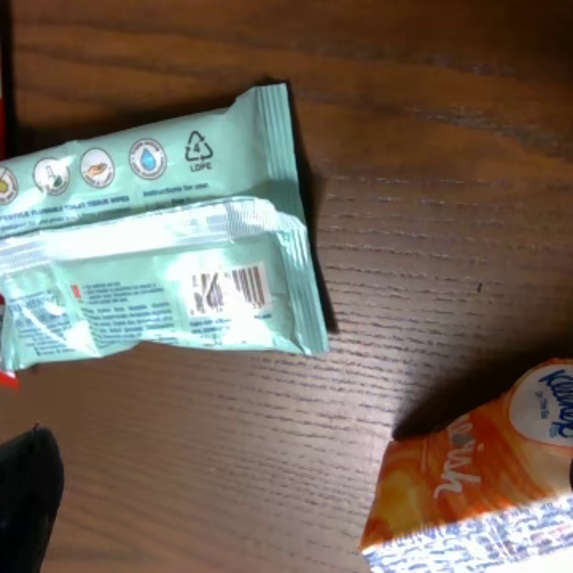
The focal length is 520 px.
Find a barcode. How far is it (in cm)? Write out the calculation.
Location: (233, 288)
Edge pixels: (191, 292), (266, 286)
Apparent span = sqrt((266 - 191)^2 + (292 - 286)^2) = 75 px
Actual span ≈ 2.5 cm
Depth = focal length * actual span / apparent span = 520 * 2.5 / 75 = 17.3 cm
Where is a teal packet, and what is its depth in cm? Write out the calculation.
Location: (190, 276)
Edge pixels: (152, 211), (159, 342)
Apparent span = sqrt((159 - 152)^2 + (342 - 211)^2) = 131 px
Actual span ≈ 4.5 cm
Depth = focal length * actual span / apparent span = 520 * 4.5 / 131 = 17.9 cm
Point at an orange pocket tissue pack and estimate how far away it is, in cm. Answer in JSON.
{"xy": [473, 511], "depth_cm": 12.4}
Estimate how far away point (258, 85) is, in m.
0.163
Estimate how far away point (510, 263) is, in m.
0.154
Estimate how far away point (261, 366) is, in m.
0.192
